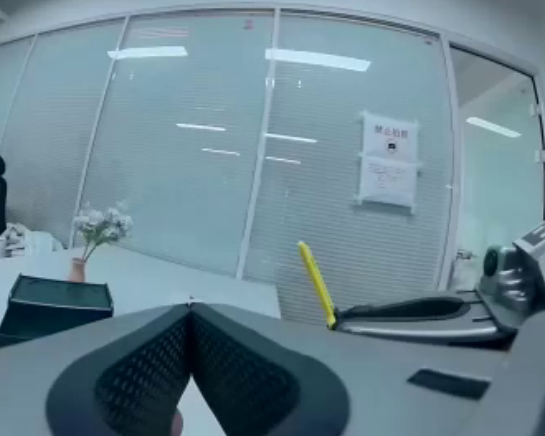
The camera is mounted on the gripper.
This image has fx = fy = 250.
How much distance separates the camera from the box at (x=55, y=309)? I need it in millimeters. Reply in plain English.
From where the picture was taken, the box at (x=55, y=309) is about 411 mm away.
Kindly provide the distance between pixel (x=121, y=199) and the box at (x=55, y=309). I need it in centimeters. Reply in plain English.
The direct distance between pixel (x=121, y=199) and the box at (x=55, y=309) works out to 104.4 cm.
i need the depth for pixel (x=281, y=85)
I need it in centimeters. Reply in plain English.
In this image, the depth of pixel (x=281, y=85) is roughly 132.1 cm.
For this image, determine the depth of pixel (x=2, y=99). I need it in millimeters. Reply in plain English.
Pixel (x=2, y=99) sits 1244 mm from the camera.
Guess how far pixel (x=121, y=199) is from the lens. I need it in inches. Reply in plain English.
Relative to the camera, pixel (x=121, y=199) sits at a depth of 51.3 in.
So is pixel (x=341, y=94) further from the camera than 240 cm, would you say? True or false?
false
